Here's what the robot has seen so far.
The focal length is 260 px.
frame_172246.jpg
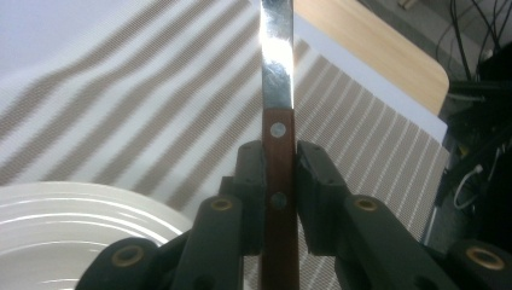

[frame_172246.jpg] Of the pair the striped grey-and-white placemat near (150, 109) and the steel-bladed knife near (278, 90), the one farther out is the striped grey-and-white placemat.
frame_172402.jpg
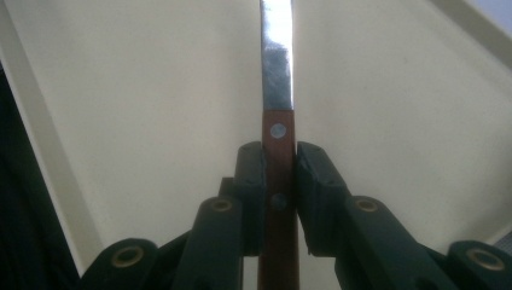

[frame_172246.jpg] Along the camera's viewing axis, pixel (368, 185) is 8.3 inches out.
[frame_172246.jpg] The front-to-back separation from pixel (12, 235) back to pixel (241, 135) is 2.9 inches.
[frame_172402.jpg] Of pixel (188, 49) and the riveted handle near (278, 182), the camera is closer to the riveted handle near (278, 182).
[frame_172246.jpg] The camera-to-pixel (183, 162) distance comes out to 7.1 inches.
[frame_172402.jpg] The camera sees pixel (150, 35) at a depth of 7.0 inches.
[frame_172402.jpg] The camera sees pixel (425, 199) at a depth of 5.4 inches.
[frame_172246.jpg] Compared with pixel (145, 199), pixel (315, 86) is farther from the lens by 3.6 inches.
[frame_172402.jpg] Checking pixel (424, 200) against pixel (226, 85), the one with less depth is pixel (424, 200).
